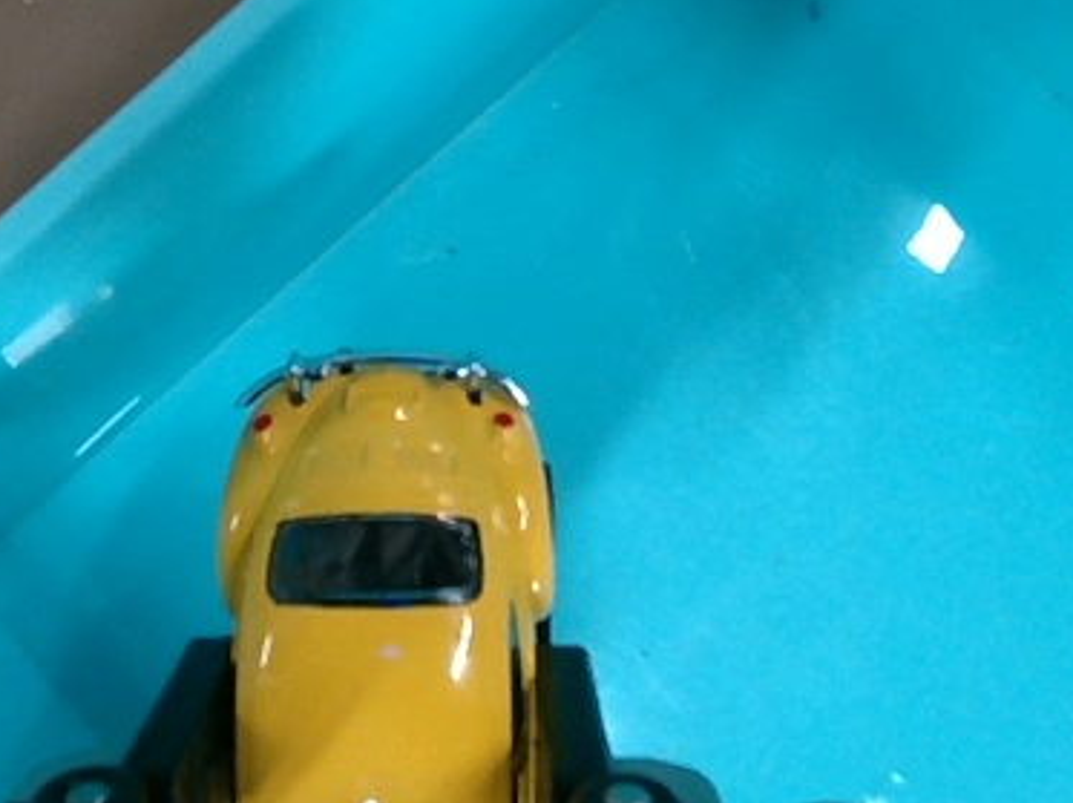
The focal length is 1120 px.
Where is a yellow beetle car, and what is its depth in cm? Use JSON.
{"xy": [386, 559], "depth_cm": 13.0}
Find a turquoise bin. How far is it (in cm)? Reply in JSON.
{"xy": [847, 70], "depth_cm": 20.9}
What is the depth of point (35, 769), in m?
0.194
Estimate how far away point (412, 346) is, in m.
0.212
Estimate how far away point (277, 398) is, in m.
0.149
